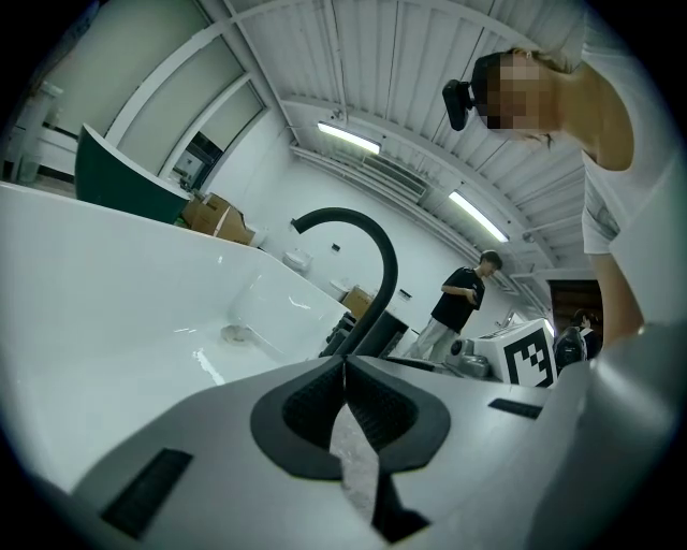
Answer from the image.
### What's the camera's distance to the spot at pixel (476, 265)?
Options: 3.0 m | 12.9 m | 6.2 m
3.0 m

### What's the camera's distance to the spot at pixel (251, 208)?
Options: 1.5 m | 3.2 m | 0.7 m | 0.3 m
3.2 m

### What's the camera's distance to the spot at pixel (251, 143)?
Options: 2.2 m | 3.6 m | 1.4 m | 5.9 m
2.2 m

### What's the camera's distance to the spot at pixel (207, 203)?
Options: 3.4 m | 0.9 m | 1.7 m | 0.4 m
1.7 m

